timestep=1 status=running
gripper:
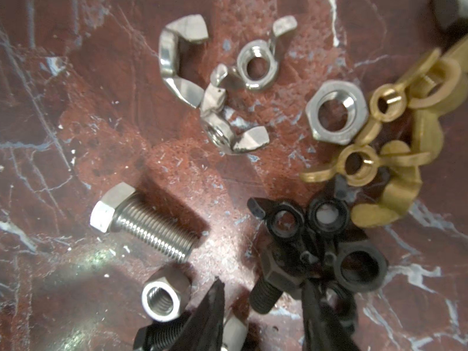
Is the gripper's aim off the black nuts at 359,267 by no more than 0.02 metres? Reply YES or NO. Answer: NO
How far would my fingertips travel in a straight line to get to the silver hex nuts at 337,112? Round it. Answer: I'd put it at 0.09 metres.
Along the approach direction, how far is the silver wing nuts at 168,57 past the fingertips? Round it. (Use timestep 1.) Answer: I'd say 0.04 metres.
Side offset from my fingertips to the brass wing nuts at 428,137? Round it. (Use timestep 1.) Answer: That's 0.07 metres to the right.
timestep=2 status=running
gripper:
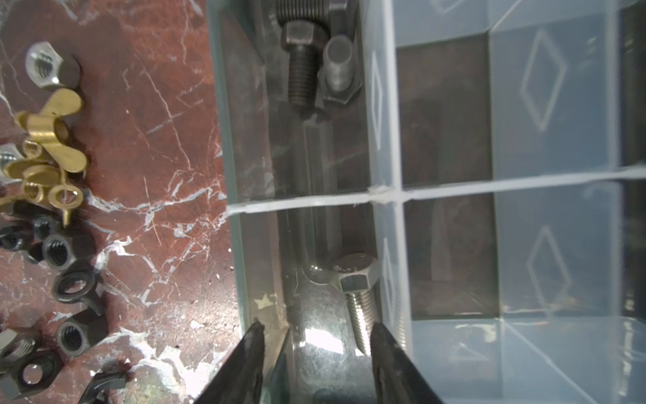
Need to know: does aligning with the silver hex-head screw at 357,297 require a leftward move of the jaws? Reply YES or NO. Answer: NO
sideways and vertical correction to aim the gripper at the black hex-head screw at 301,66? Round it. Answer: About 0.01 metres to the left and 0.09 metres up.
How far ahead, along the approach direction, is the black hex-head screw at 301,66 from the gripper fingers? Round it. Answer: 0.08 metres.
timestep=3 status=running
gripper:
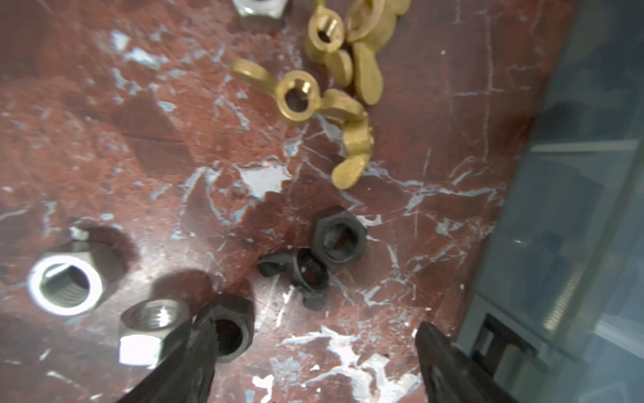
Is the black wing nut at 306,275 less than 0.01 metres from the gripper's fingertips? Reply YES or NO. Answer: NO
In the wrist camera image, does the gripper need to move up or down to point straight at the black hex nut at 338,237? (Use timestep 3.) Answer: Up, in the camera frame.
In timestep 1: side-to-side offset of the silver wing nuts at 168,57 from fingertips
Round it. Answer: Close to 0.04 metres to the left.
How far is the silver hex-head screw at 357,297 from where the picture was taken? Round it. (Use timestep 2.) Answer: Estimated at 0.12 metres.
